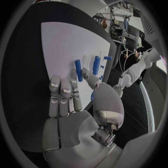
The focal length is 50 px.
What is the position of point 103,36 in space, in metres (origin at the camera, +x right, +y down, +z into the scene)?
(0.106, -0.189, 0.177)

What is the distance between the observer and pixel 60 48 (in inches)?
3.30

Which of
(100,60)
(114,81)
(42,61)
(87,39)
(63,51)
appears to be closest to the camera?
(42,61)

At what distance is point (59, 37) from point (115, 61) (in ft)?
5.165

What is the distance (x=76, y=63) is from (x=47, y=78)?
77 mm

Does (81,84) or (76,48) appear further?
(81,84)

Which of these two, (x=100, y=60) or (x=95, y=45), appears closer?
(x=95, y=45)

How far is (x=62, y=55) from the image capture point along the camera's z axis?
95 mm

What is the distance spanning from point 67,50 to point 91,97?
0.315 m

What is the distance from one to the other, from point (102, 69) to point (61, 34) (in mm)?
299

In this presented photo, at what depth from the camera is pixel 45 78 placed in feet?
0.291

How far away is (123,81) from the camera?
0.936 ft

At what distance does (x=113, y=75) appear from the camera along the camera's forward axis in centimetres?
193.7

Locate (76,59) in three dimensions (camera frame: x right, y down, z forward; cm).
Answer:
(-1.9, -5.6, 12.7)

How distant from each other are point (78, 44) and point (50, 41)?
0.070 metres

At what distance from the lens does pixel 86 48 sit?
13.6cm

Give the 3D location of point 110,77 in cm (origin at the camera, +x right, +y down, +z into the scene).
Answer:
(119.1, -19.8, 181.3)

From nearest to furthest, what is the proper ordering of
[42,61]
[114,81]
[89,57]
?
1. [42,61]
2. [89,57]
3. [114,81]

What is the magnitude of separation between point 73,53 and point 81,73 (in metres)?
0.052

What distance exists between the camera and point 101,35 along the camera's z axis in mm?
160

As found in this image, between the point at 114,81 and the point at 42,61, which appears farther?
the point at 114,81

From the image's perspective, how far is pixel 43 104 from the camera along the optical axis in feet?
0.342

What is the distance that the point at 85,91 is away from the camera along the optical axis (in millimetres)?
247
